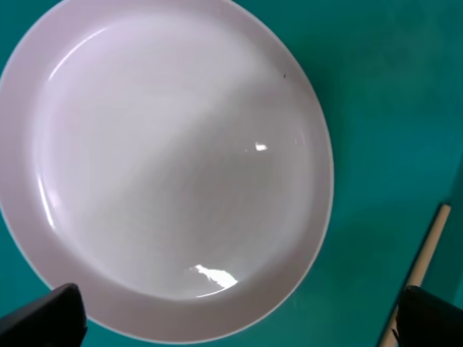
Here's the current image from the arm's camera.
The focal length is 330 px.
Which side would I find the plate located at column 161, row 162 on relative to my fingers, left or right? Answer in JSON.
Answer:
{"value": "left"}
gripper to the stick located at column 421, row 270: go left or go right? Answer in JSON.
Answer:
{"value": "right"}
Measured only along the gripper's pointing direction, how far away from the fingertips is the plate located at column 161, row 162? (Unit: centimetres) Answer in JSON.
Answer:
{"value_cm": 10}
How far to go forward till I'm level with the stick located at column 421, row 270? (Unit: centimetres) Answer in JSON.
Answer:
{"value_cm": 6}
